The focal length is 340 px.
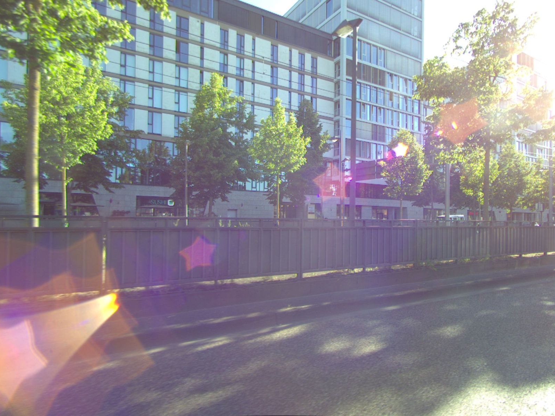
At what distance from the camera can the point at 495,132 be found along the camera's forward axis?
335 inches

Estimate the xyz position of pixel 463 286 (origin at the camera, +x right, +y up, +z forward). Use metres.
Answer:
(3.69, -1.49, 6.70)

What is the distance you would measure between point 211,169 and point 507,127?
20840mm

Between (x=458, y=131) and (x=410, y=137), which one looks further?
(x=410, y=137)

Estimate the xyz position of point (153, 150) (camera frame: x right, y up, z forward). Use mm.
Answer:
(-14282, 6427, 39820)

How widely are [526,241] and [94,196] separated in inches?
1493

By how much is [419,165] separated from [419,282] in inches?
726

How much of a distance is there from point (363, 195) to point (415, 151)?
108ft

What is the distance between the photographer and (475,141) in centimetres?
859

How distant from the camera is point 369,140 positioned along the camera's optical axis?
5410cm

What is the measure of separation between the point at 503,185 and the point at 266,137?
162 ft

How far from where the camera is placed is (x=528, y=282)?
7.58 meters

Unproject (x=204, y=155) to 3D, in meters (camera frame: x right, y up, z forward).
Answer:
(-5.69, 3.96, 26.93)

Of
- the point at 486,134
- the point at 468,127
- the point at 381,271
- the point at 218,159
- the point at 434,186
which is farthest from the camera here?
the point at 434,186

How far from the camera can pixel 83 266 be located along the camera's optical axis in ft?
13.3

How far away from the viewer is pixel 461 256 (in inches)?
306

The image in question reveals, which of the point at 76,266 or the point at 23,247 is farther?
the point at 76,266

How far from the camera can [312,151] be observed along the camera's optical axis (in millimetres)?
31249

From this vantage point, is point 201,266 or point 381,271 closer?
point 201,266

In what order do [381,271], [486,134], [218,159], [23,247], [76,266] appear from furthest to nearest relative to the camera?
1. [218,159]
2. [486,134]
3. [381,271]
4. [76,266]
5. [23,247]

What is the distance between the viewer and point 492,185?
55.1 meters

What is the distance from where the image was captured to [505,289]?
22.3 ft

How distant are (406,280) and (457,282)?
3.32 ft
